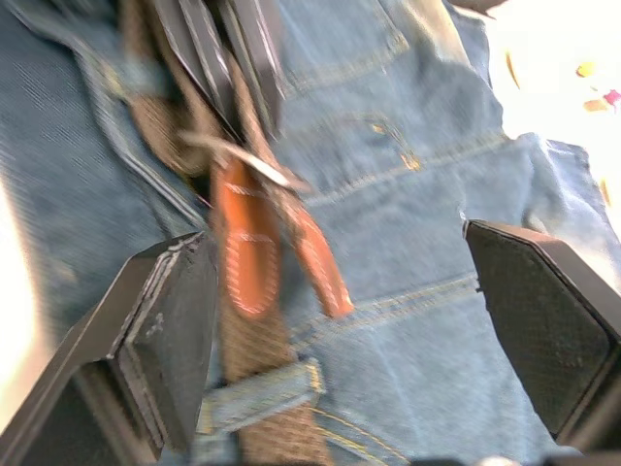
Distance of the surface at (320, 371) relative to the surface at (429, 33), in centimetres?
The distance of the surface at (429, 33) from the surface at (320, 371) is about 28.3 cm.
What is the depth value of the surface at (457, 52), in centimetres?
The distance from the camera to the surface at (457, 52) is 31.2 cm.
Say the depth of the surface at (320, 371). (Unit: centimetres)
Along the camera's viewing axis, the surface at (320, 371) is 15.7 cm out.
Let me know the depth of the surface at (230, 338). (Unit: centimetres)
The surface at (230, 338) has a depth from the camera of 13.1 cm.
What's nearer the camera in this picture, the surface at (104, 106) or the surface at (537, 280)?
Out of the surface at (104, 106) and the surface at (537, 280), closest to the camera is the surface at (537, 280).
